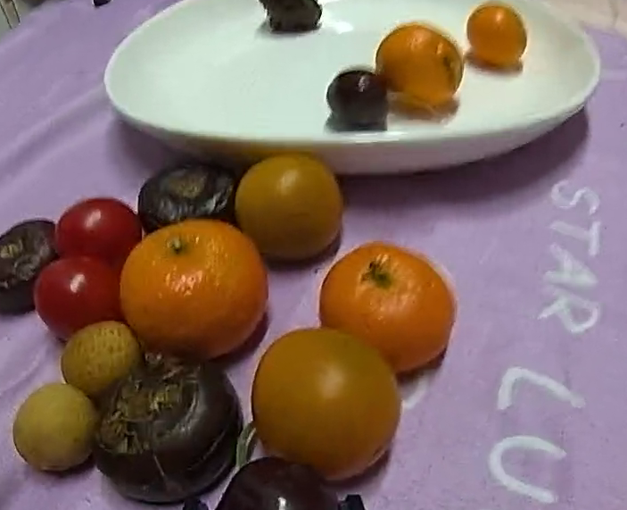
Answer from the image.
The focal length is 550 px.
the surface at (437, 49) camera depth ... 22.8 cm
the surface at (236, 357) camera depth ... 16.3 cm
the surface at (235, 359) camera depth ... 16.2 cm
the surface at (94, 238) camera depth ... 18.0 cm
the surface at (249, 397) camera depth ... 15.2 cm
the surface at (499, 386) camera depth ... 14.8 cm
